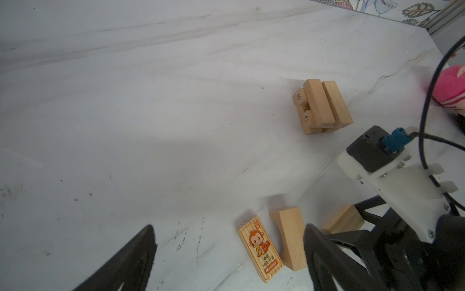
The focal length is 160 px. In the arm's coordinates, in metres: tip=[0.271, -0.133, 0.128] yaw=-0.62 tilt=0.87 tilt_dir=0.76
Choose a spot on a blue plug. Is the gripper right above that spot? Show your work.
Blue plug: at (396, 137)
Where the gripper would land: (207, 223)
Error right in the picture ≈ 0.150 m
Error up in the picture ≈ 0.068 m
Picture right, in the arm's axes = (cos(yaw), sin(yaw)) = (cos(-0.62), sin(-0.62)) = (0.814, -0.581)
Picture up, in the arm's axes = (-sin(yaw), cos(yaw)) = (0.581, 0.814)
Move = error right · picture right + error up · picture up = 0.150 · (0.814, -0.581) + 0.068 · (0.581, 0.814) = (0.162, -0.032) m
Goal = tip + move = (0.271, -0.133) + (0.162, -0.032) = (0.433, -0.165) m
Distance to move = √(0.162² + (-0.032)²) = 0.165 m
Lined up (within 0.02 m)? 0.165 ≥ 0.02, so no
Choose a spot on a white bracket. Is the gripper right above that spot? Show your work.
White bracket: at (402, 186)
Where the gripper would land: (207, 223)
Error right in the picture ≈ 0.161 m
Error up in the picture ≈ 0.030 m
Picture right, in the arm's axes = (cos(yaw), sin(yaw)) = (cos(-0.62), sin(-0.62)) = (0.814, -0.581)
Picture up, in the arm's axes = (-sin(yaw), cos(yaw)) = (0.581, 0.814)
Move = error right · picture right + error up · picture up = 0.161 · (0.814, -0.581) + 0.030 · (0.581, 0.814) = (0.148, -0.069) m
Goal = tip + move = (0.271, -0.133) + (0.148, -0.069) = (0.419, -0.202) m
Distance to move = √(0.148² + (-0.069)²) = 0.163 m
Lined up (within 0.02 m)? 0.163 ≥ 0.02, so no
